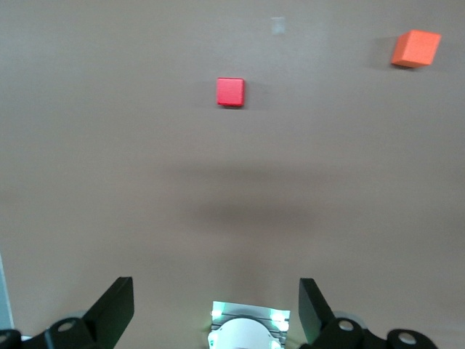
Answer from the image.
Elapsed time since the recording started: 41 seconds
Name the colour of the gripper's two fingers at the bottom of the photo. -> The gripper's fingers are black.
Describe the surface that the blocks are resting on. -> A smooth, plain greyish-brown surface
What is the remaining forward travel for the fingers to reach the red block @ 230,91 (inches)? Roughly is fine. Don't use digits. -> fifteen inches
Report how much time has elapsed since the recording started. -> 41 seconds
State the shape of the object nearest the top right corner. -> It is shaped like a cube.
